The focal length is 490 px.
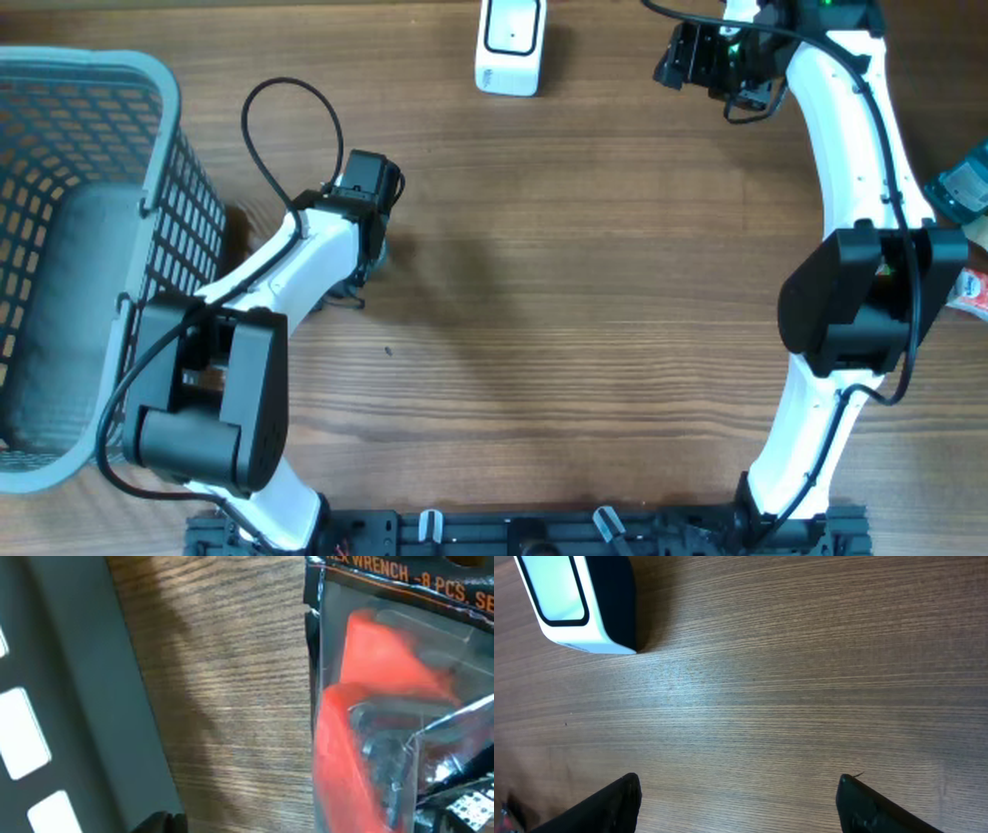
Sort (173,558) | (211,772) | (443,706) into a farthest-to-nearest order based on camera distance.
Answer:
(211,772)
(173,558)
(443,706)

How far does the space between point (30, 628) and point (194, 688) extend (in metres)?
0.055

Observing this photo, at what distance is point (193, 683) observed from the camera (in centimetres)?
17.7

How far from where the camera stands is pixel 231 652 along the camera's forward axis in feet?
0.510

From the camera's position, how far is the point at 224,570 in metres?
0.143

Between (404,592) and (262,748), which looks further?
(262,748)

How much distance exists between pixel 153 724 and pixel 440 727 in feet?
0.442

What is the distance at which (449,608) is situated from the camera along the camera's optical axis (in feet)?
0.277

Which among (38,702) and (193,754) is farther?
(193,754)

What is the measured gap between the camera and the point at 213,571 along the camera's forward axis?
0.481ft

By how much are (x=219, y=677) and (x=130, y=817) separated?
0.066 meters

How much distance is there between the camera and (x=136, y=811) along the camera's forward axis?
192 mm

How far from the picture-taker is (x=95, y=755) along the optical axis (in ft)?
0.579

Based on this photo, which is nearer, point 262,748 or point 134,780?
point 262,748

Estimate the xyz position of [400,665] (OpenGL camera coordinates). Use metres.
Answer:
(0.030, 0.006, -0.093)

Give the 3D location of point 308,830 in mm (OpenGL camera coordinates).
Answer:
(21, -45, -164)

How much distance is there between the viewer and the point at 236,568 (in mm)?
139

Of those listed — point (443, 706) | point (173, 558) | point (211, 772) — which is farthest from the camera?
point (211, 772)

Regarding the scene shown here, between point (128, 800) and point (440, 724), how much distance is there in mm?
132

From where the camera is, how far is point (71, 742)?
0.554 ft

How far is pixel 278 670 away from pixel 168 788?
0.296ft

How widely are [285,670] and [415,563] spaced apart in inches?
2.42

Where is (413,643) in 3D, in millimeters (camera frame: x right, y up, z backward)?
(32, 10, -91)
